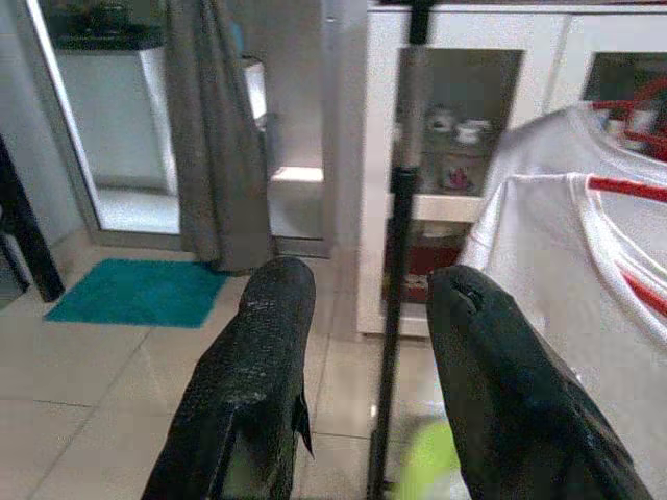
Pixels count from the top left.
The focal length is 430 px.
1. Can you tell how far the spot at (557,27) is from the camera?
76.2 cm
2. Which sits further from the lens, the spot at (565,393) or the spot at (173,83)?
the spot at (173,83)
3. Tell me the distance between the camera and the spot at (331,465).
89.0 cm
4. When you look at this picture and think about how far things are from the camera, which would you say is nearer, the spot at (575,279) or the spot at (530,89)?
the spot at (575,279)
5. Camera distance of the spot at (460,163)?
93.1 cm
6. What is the direct line distance between the spot at (565,393) and the spot at (460,163)?
92.6 cm
